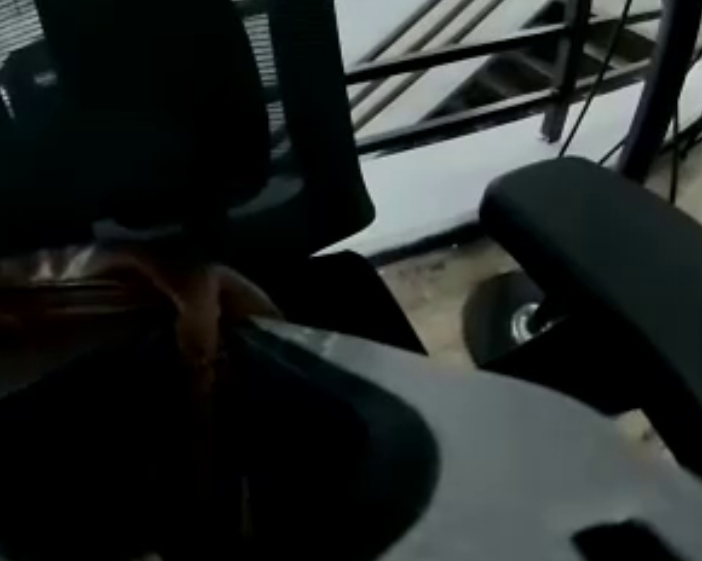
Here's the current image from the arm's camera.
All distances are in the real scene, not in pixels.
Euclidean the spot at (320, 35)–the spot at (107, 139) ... 16.2 centimetres
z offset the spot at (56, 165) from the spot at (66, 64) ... 3.8 centimetres
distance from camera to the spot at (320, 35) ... 20.1 centimetres
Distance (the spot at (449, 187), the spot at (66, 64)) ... 92.4 centimetres
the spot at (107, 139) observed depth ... 19.2 centimetres
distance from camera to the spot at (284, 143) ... 24.5 centimetres
